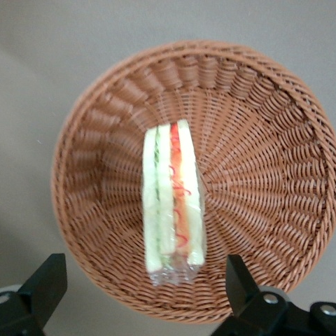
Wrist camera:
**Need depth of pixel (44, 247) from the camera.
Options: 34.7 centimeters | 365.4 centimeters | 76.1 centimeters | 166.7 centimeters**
34.7 centimeters

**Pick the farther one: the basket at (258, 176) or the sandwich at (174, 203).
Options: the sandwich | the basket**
the basket

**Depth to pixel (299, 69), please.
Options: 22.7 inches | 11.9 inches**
11.9 inches

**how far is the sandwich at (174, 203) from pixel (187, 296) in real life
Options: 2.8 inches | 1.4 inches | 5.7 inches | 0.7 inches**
5.7 inches

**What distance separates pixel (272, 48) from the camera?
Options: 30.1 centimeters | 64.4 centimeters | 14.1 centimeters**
30.1 centimeters

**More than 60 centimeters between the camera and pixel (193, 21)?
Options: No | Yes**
No

